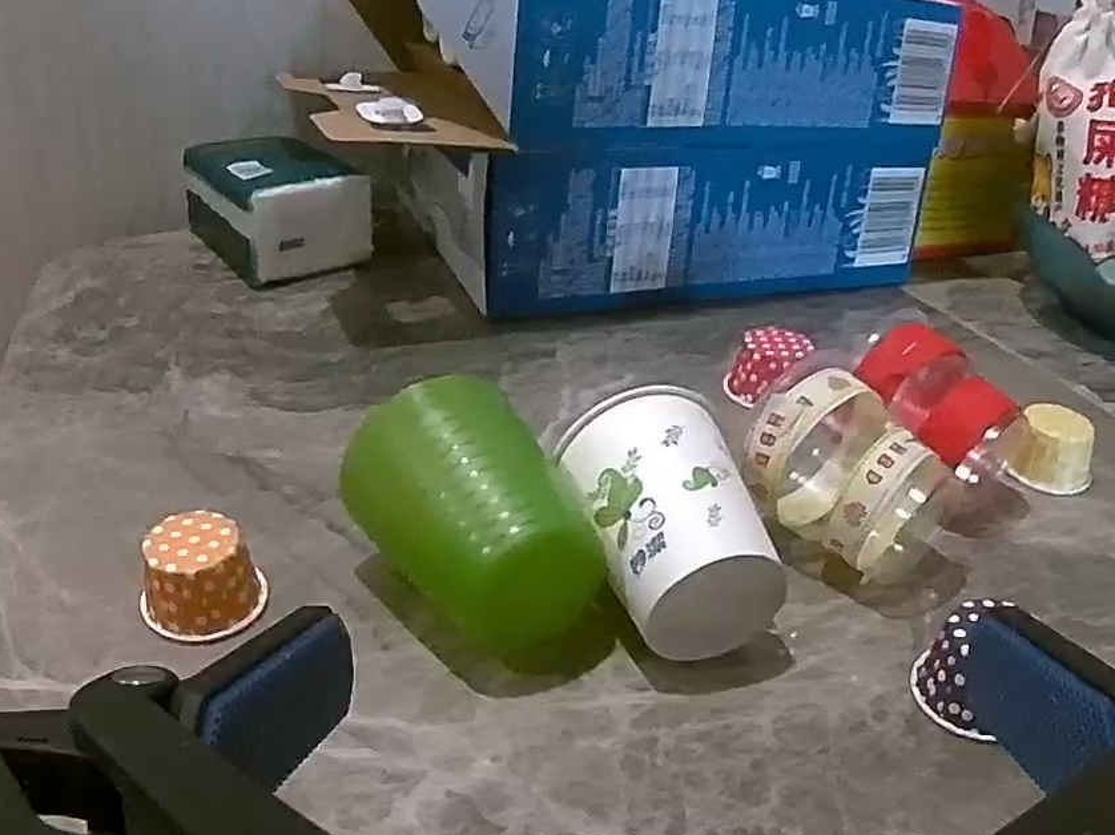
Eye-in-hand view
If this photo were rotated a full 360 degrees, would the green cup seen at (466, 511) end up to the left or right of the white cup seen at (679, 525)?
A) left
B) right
A) left
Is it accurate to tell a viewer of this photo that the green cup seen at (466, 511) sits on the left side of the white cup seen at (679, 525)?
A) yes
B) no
A) yes
